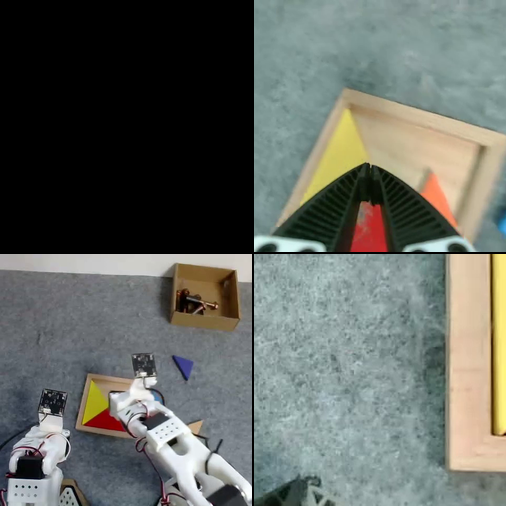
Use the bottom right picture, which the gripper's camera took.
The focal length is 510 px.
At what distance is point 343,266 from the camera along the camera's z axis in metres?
0.145

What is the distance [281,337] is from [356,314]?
0.071ft

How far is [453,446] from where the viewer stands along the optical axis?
0.127m

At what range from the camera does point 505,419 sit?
0.127 meters

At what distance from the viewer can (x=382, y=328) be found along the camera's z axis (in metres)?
0.142

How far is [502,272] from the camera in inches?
5.24

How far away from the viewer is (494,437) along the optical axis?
127 mm

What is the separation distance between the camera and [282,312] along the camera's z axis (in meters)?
0.143

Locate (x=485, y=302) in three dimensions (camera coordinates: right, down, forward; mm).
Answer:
(26, -19, 133)

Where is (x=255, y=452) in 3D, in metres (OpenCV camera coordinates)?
(-0.034, 0.020, 0.137)

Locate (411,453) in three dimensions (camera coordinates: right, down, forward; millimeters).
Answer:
(8, 19, 136)

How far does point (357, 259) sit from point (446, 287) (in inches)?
1.00

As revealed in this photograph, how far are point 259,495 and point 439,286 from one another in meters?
0.075

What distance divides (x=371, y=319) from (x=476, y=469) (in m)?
0.048

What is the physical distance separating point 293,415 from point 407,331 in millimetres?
38

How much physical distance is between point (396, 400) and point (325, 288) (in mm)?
37

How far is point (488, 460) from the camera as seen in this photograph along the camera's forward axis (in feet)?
0.414

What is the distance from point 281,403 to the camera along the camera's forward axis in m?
0.139
